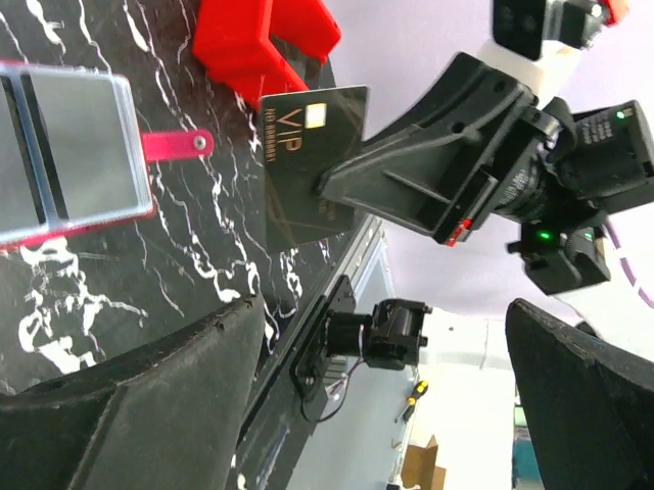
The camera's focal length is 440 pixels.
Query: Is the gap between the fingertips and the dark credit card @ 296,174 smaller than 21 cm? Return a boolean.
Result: true
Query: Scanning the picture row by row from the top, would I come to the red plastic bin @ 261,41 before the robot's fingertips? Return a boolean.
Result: True.
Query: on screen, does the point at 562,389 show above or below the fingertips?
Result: In the frame, the point at 562,389 is below the fingertips.
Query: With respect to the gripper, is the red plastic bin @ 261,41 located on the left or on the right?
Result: Left, no doubt.
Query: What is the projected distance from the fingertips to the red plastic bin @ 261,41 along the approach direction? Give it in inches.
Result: I'd say 10.9 in.
